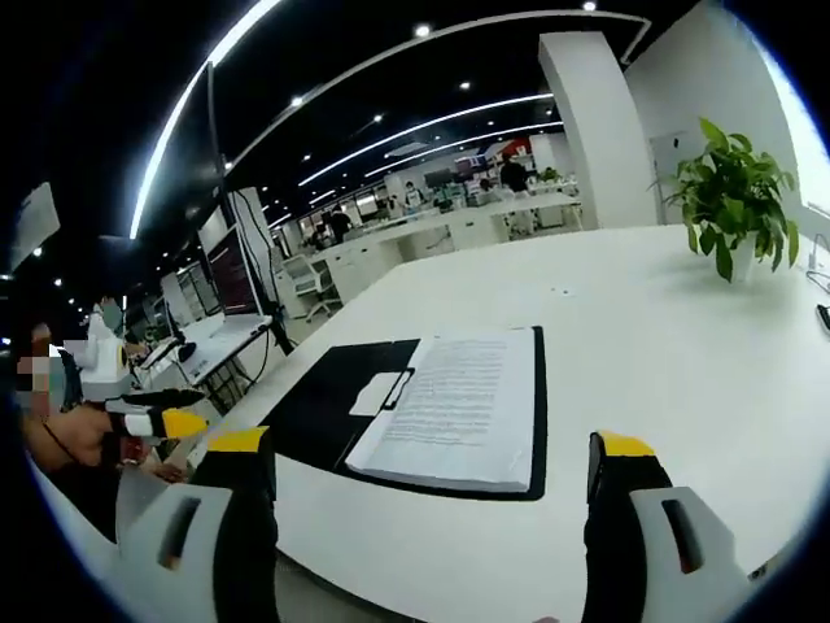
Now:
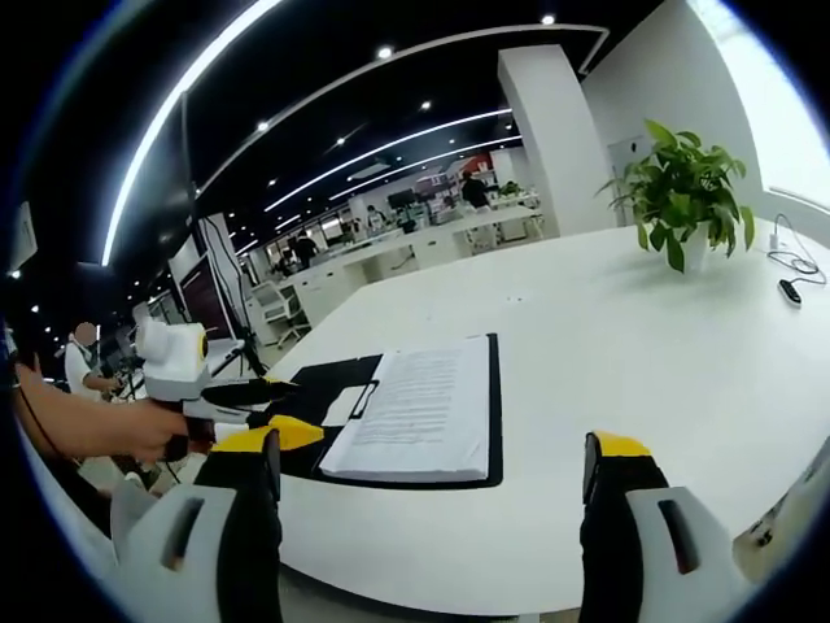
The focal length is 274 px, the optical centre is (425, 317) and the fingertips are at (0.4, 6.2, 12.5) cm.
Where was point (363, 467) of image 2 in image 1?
[394, 467]
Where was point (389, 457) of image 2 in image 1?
[423, 458]
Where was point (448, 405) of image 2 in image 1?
[490, 404]
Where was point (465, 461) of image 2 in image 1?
[507, 471]
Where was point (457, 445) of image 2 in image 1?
[499, 452]
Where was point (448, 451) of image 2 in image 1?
[488, 457]
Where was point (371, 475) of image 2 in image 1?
[402, 476]
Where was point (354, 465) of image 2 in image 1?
[384, 463]
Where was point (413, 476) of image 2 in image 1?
[448, 482]
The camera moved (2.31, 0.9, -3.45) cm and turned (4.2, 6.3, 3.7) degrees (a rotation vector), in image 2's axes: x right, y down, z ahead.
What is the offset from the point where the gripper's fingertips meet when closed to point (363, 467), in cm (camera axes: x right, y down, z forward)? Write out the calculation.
Match in image 1: (394, 467)
Lens distortion: too large to triangulate
Estimated depth ≈ 29.1 cm
Right of the camera ≈ -7.6 cm
Down from the camera ≈ 18.3 cm
From the fingertips = (right, down, depth) − fingertips = (-7.6, 18.3, 29.1) − (0.4, 6.2, 12.5) = (-8.0, 12.1, 16.6) cm
Would closing now pinch that exact spot? no
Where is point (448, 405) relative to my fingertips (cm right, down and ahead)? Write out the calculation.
Match in image 1: (490, 404)
Lens distortion: too large to triangulate
Estimated depth ≈ 36.1 cm
Right of the camera ≈ 3.0 cm
Down from the camera ≈ 12.1 cm
From the fingertips = (right, down, depth) − fingertips = (3.0, 12.1, 36.1) − (0.4, 6.2, 12.5) = (2.6, 5.9, 23.6) cm
Would closing now pinch that exact spot? no
